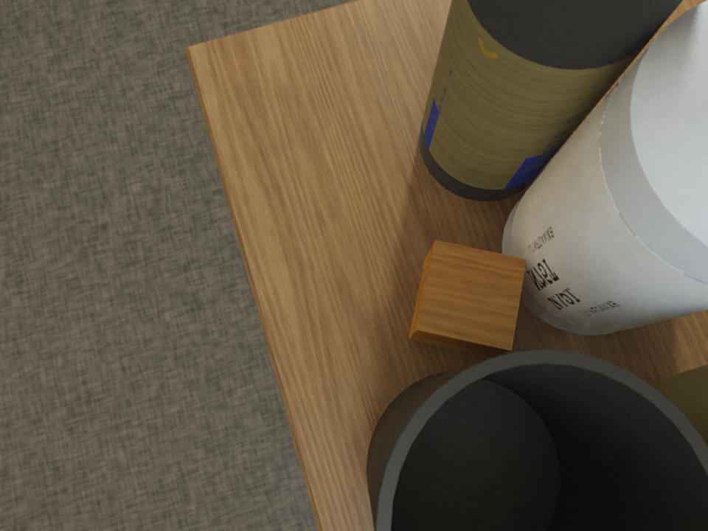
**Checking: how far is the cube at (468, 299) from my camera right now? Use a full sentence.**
The cube at (468, 299) is at a depth of 20.6 centimeters.

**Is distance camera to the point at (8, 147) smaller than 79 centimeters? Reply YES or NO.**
NO

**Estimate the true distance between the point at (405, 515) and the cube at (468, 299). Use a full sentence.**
The distance of the point at (405, 515) from the cube at (468, 299) is about 8.4 centimeters.

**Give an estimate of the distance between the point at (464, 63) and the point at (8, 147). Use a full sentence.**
Taking depth into account, the point at (464, 63) and the point at (8, 147) are 114.9 centimeters apart.

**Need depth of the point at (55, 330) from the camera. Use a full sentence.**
Looking through the camera, the point at (55, 330) is about 101.8 centimeters away.

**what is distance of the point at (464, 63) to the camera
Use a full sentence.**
The estimated depth of the point at (464, 63) from the camera is 17.0 centimeters.

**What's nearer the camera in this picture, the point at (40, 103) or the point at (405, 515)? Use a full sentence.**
Comparing the point at (40, 103) and the point at (405, 515), the smaller distance from the camera belongs to the point at (405, 515).

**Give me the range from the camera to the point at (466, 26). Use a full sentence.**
Seen from the camera, the point at (466, 26) lies at a depth of 15.8 centimeters.

